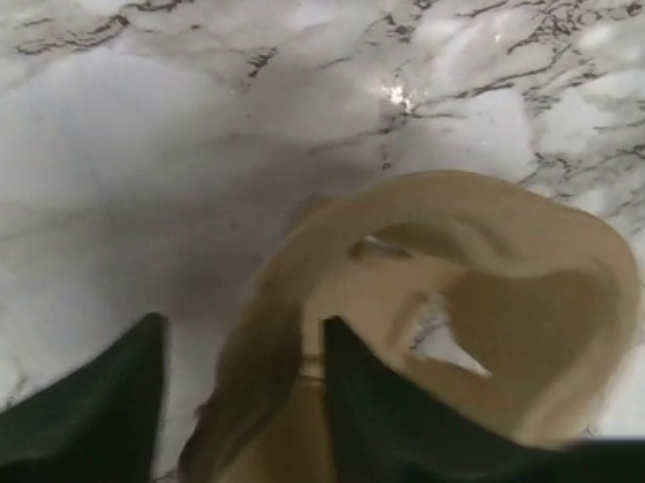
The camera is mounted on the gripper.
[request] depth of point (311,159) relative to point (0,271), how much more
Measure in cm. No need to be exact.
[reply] 2
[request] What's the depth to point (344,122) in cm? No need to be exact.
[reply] 15
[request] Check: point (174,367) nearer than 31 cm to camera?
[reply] yes
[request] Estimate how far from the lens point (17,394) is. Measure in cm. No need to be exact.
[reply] 15
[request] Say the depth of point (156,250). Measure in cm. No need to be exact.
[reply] 15
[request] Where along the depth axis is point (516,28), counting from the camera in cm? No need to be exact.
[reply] 16
